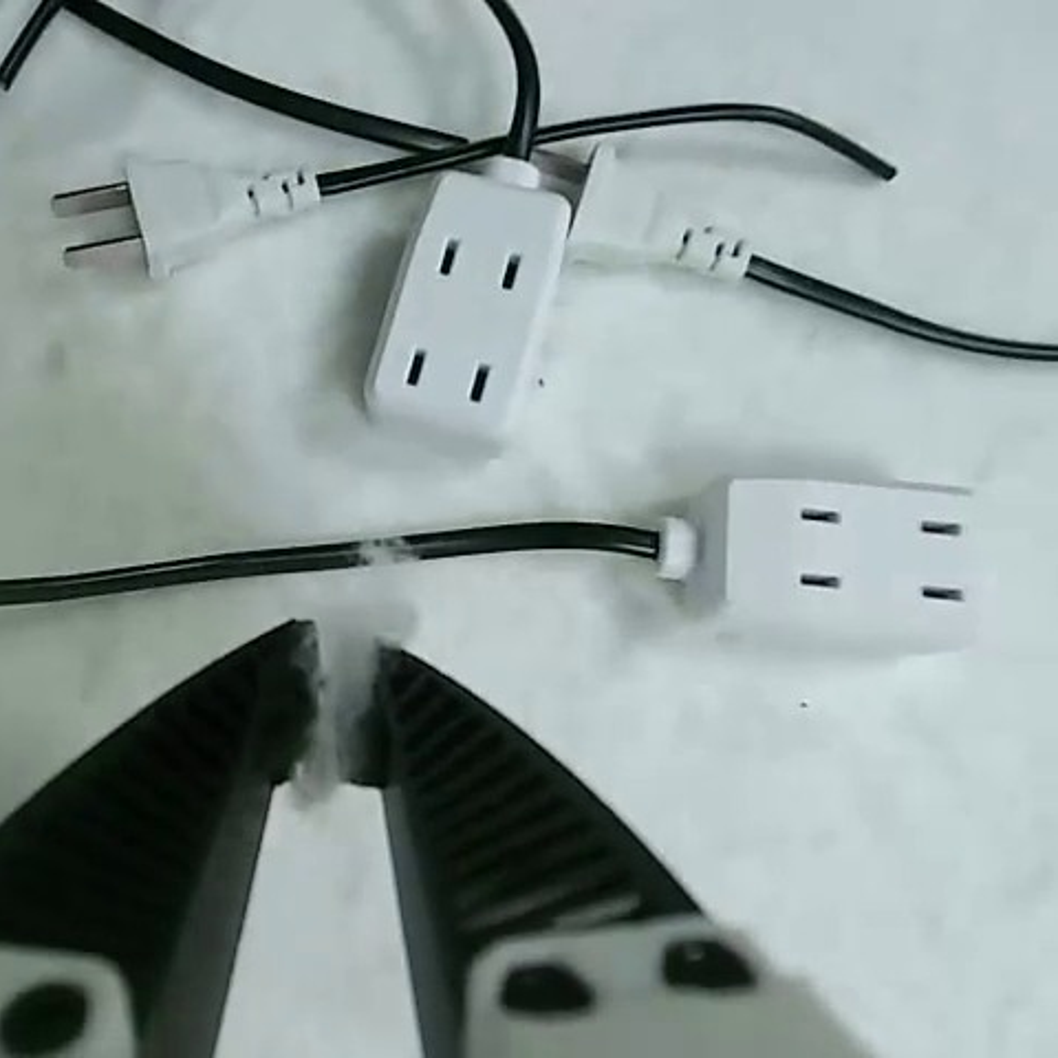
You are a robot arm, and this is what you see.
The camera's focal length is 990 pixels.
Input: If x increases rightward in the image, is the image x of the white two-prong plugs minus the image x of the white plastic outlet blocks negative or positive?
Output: negative
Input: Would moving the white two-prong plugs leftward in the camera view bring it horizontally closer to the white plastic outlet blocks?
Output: no
